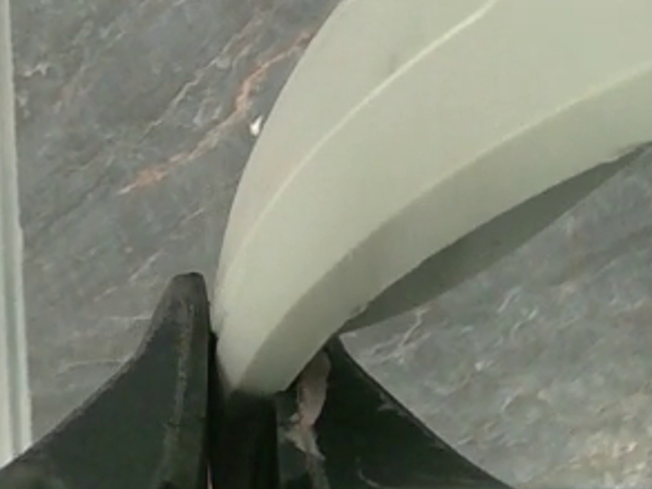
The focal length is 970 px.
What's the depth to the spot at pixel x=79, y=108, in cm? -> That's 61.0 cm.
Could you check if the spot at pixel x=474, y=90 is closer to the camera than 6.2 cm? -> no
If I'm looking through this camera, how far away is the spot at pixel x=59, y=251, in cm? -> Approximately 60.3 cm.
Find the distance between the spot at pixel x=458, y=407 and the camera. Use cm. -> The spot at pixel x=458, y=407 sits about 47.8 cm away.
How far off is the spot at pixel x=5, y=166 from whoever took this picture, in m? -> Maybe 0.643 m.
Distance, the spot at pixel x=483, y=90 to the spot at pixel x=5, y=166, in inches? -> Roughly 24.0 in in a straight line.
